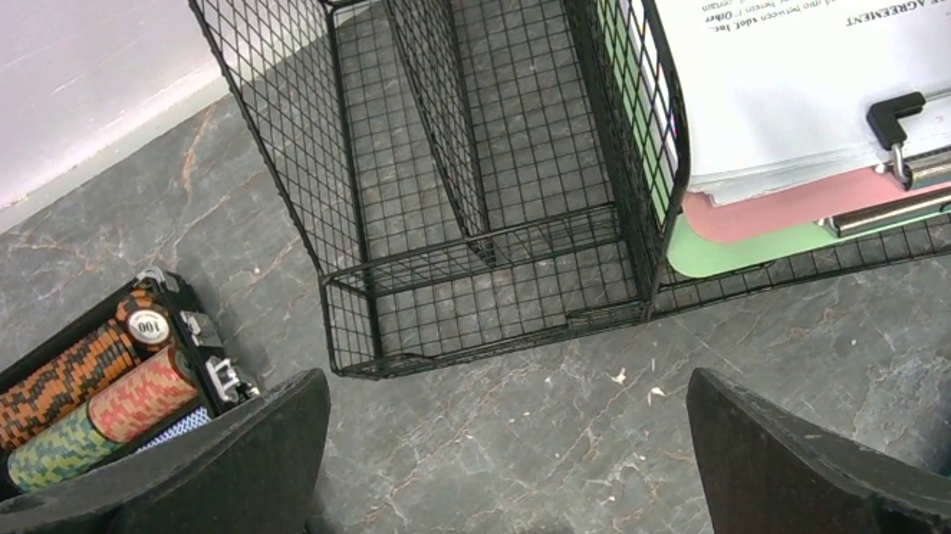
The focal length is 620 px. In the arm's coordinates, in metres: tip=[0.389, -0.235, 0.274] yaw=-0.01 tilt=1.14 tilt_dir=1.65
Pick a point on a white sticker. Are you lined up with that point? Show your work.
White sticker: at (148, 323)
Spot straight below the gripper: (588, 433)
Gap right in the image ≈ -0.306 m
Gap up in the image ≈ 0.078 m
Image right, in the arm's axes = (cos(yaw), sin(yaw)) = (cos(-0.01), sin(-0.01)) = (1.000, -0.010)
Image up, in the arm's axes = (-sin(yaw), cos(yaw)) = (0.010, 1.000)
Move = gap right · image right + gap up · image up = -0.306 · (1.000, -0.010) + 0.078 · (0.010, 1.000) = (-0.305, 0.081) m
Target = tip + move = (0.389, -0.235) + (-0.305, 0.081) = (0.084, -0.154) m
Length of the move = √((-0.305)² + 0.081²) = 0.316 m
Lined up (within 0.02 m)? 0.316 ≥ 0.02, so no
